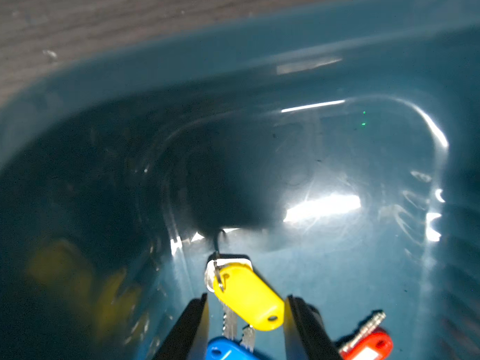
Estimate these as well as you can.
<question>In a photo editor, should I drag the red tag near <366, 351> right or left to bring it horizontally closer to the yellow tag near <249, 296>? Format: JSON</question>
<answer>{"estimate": "left"}</answer>
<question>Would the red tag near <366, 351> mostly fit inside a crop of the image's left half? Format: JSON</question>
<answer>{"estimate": "no"}</answer>
